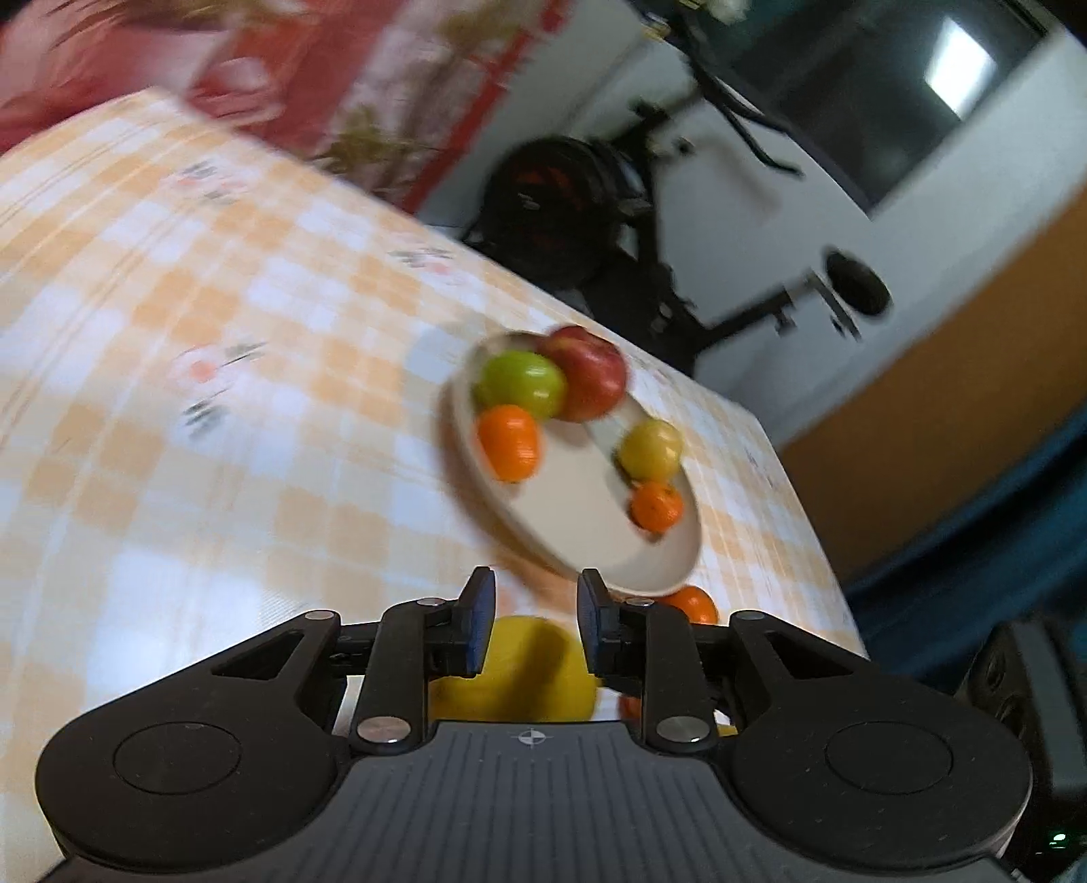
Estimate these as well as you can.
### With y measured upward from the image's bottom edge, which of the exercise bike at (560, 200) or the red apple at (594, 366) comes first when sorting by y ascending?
The red apple

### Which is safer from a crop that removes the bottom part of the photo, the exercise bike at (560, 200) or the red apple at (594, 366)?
The exercise bike

